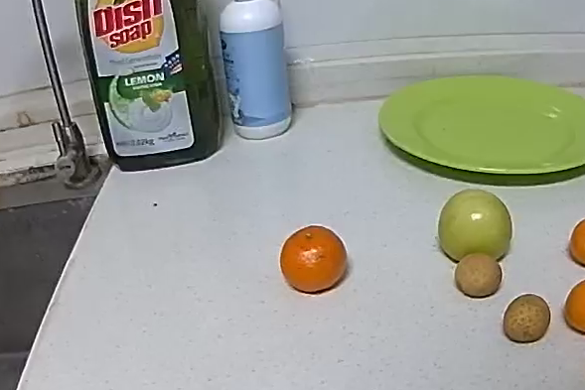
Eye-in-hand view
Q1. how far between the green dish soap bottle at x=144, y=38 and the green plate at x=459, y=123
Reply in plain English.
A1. About 0.304 m apart.

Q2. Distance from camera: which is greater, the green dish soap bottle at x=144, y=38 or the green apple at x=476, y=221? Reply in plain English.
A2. The green dish soap bottle, it's more distant.

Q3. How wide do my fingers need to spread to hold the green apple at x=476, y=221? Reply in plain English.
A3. I'd estimate 0.048 m.

